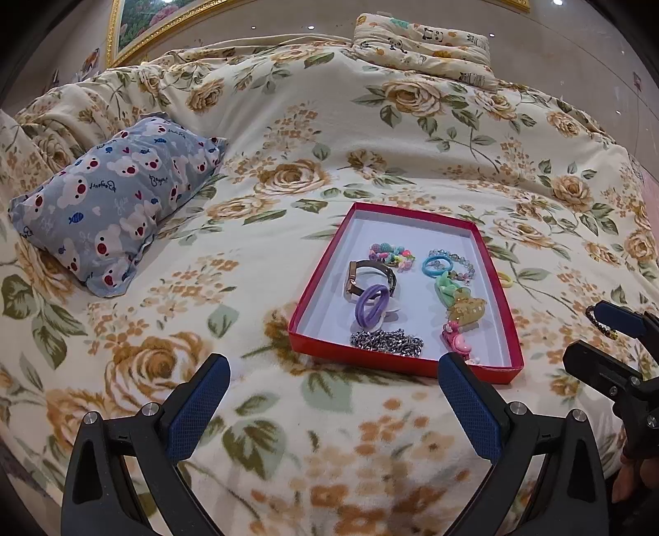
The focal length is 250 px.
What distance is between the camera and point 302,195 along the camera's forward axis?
0.556 m

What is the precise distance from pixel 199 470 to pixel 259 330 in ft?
0.527

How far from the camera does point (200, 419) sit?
0.076 meters

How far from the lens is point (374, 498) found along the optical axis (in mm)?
111

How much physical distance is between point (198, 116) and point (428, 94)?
0.684 m

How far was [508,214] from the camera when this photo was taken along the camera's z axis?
1.533 feet

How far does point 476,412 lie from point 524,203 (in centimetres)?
68.7

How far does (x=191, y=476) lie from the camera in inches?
5.53

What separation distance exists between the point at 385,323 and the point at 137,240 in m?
0.474

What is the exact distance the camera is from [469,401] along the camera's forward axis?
0.077m

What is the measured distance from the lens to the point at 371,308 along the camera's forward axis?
0.258 m

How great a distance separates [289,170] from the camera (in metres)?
0.588

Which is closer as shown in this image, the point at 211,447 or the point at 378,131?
the point at 211,447

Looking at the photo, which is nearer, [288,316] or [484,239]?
[288,316]

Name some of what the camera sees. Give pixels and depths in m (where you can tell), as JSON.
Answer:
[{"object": "silver chain", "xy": [387, 342]}, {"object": "yellow hair tie", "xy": [505, 280]}, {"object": "dark bead bracelet", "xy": [600, 326]}, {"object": "purple hair tie", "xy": [372, 305]}, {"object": "blue bear-print pillow", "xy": [115, 205]}, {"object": "watch", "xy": [370, 276], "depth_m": 0.307}]

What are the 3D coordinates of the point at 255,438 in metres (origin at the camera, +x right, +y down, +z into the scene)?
(-0.060, 0.120, 0.163)

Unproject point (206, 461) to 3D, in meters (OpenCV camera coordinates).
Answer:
(-0.103, 0.146, 0.149)

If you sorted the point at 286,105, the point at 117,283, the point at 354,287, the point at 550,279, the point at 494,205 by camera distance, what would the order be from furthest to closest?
the point at 286,105 > the point at 494,205 > the point at 117,283 > the point at 550,279 > the point at 354,287
